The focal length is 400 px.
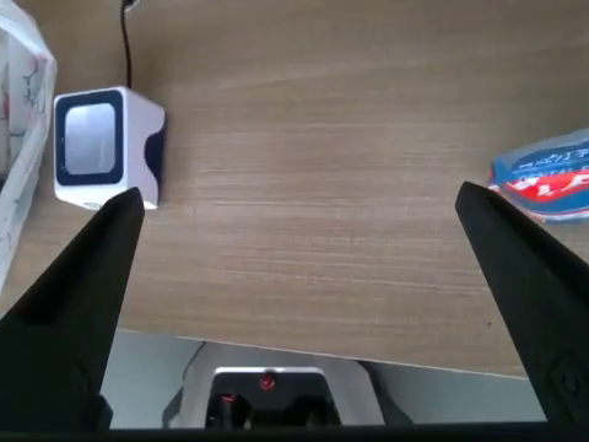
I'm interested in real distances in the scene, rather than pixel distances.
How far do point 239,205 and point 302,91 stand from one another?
0.13 m

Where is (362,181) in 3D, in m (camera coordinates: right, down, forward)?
(0.060, -0.036, 0.364)

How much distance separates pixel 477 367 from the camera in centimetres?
32.6

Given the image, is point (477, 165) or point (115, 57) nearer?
point (477, 165)

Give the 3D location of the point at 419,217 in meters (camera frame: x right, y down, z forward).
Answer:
(0.105, -0.003, 0.349)

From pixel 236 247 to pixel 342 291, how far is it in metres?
0.11

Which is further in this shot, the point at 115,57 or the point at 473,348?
the point at 115,57

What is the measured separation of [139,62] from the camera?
455 millimetres

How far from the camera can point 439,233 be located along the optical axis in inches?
13.50

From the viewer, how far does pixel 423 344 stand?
1.093 ft

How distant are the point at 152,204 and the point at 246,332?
0.16m

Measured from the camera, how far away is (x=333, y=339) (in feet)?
1.13

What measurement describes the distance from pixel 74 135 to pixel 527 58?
1.360 feet

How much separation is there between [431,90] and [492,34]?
71mm

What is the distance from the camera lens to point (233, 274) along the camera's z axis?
0.37 meters

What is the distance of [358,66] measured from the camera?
0.39 metres

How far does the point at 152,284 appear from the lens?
388 mm

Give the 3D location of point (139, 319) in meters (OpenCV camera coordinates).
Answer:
(-0.152, 0.097, 0.385)

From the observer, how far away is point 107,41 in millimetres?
474

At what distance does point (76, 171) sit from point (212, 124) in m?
0.14
